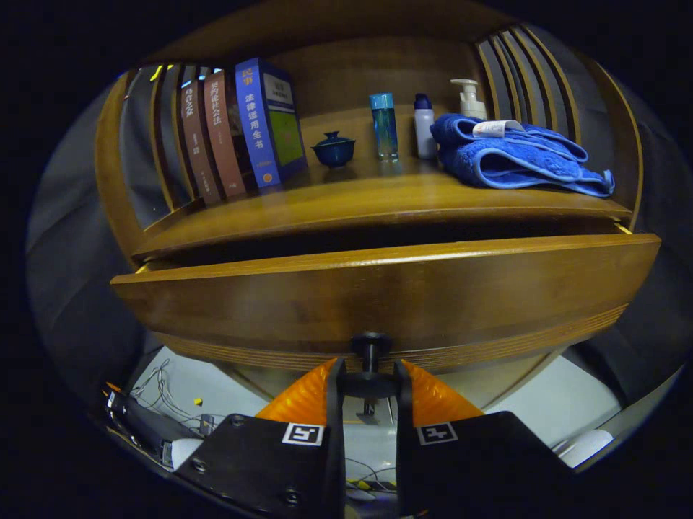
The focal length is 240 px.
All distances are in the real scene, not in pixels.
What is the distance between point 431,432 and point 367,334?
73 millimetres

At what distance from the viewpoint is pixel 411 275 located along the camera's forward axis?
0.100 meters

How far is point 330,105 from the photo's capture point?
398 mm

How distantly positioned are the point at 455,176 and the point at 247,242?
0.207 metres

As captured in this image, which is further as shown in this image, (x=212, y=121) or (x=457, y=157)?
(x=212, y=121)

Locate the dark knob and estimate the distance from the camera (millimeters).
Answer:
(369, 344), 121 millimeters

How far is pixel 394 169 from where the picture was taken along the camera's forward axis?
280mm

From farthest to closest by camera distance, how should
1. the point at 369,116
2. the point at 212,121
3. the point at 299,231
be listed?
the point at 369,116 → the point at 212,121 → the point at 299,231

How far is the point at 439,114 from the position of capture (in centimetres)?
37.9

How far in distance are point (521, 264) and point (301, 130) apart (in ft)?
1.660

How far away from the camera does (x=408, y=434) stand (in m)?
0.057

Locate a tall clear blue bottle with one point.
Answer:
(383, 126)

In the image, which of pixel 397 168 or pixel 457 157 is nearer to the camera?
pixel 457 157

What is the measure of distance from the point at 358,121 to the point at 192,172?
34.0 centimetres

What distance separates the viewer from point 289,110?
36.4cm

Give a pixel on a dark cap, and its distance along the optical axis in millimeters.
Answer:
[423,101], 304 millimeters

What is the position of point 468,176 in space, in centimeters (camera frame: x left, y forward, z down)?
(-10.2, 17.1, -8.3)

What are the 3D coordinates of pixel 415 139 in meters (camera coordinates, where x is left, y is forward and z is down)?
(-0.135, 0.419, -0.290)

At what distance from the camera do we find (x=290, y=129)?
1.234 ft

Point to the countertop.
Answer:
[337, 205]

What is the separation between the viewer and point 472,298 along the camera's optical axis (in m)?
0.102

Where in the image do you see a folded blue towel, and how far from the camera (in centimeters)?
[518,159], 14.1 centimeters

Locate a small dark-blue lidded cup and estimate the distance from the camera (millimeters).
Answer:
(334, 149), 346 millimeters
